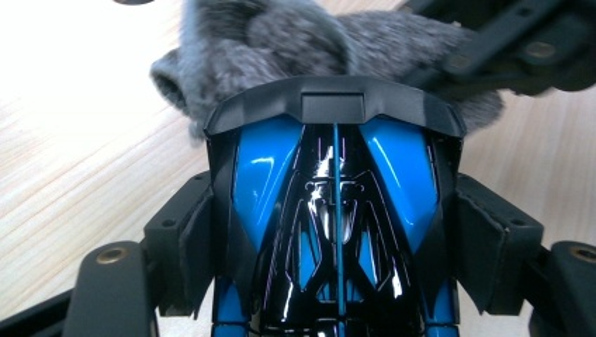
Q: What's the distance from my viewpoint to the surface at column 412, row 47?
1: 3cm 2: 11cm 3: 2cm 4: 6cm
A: 2
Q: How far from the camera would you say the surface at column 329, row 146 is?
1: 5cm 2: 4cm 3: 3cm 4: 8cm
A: 4
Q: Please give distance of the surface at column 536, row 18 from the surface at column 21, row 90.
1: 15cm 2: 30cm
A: 2
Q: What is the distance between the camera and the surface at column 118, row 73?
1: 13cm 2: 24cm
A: 2
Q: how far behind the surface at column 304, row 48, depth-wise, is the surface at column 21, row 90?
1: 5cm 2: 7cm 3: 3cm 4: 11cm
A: 4
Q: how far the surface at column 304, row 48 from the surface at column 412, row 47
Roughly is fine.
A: 4cm.
